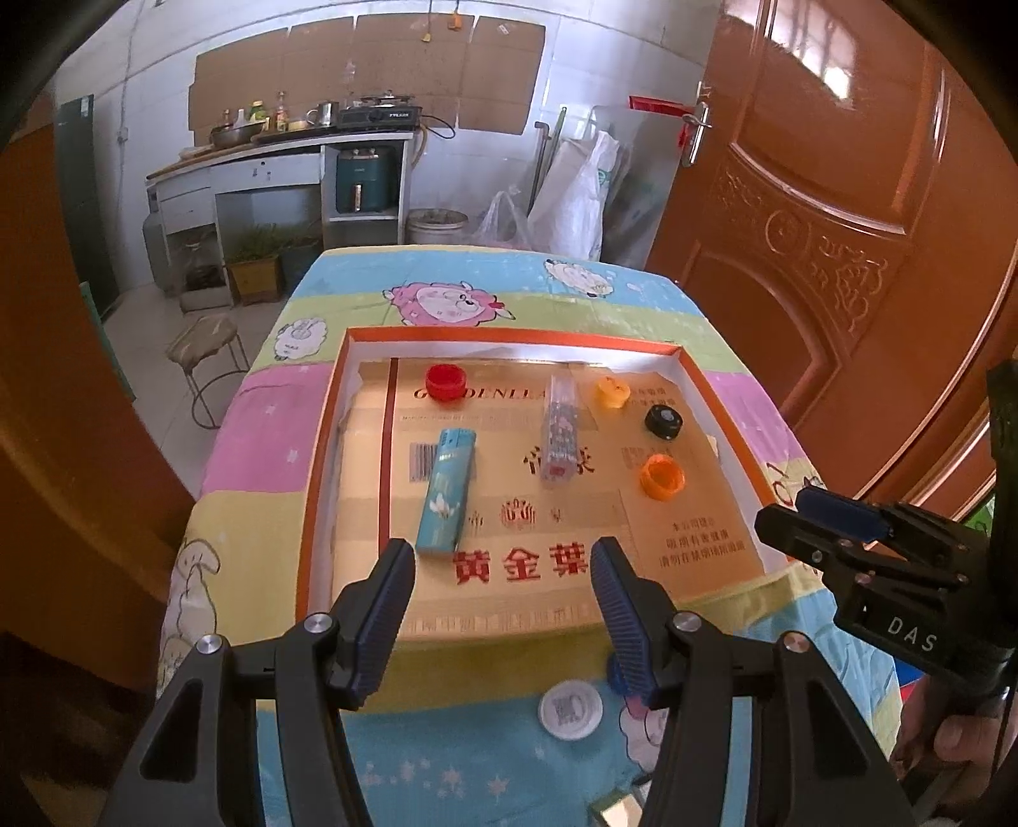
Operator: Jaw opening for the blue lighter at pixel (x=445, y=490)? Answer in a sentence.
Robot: The breadth of the blue lighter at pixel (x=445, y=490) is about 2.3 cm.
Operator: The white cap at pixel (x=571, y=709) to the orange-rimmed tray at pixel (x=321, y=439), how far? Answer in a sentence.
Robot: The vector from the white cap at pixel (x=571, y=709) to the orange-rimmed tray at pixel (x=321, y=439) has a length of 19.8 cm.
